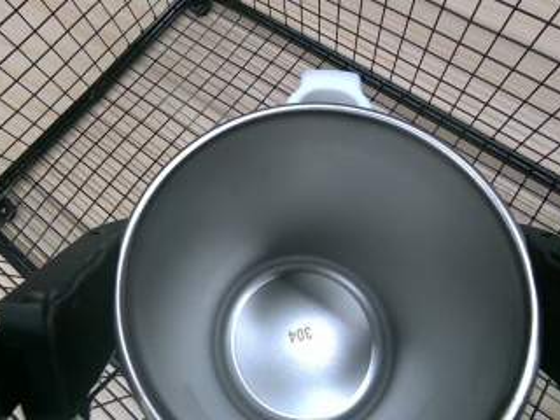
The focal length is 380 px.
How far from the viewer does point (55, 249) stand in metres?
0.208

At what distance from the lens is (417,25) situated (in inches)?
9.21

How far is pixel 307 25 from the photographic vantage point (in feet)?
0.763

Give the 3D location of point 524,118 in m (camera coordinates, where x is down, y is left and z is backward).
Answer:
(-0.051, -0.135, -0.210)

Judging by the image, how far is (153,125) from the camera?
229mm

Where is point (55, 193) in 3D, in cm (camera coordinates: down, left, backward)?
(-1.0, 13.1, -22.0)

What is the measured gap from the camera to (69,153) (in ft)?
0.747

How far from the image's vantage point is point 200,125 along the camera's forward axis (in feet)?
0.743

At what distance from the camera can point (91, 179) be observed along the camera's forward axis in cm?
22.1

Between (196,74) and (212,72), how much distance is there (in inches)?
0.39

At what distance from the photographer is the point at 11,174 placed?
0.730ft

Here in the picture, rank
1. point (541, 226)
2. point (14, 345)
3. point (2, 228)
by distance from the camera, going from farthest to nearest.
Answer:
point (2, 228), point (541, 226), point (14, 345)

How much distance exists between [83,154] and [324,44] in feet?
0.530

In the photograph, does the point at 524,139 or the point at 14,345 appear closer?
the point at 14,345

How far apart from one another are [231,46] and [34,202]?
0.152m

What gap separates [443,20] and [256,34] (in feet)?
0.383

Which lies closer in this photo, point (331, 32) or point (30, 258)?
point (30, 258)
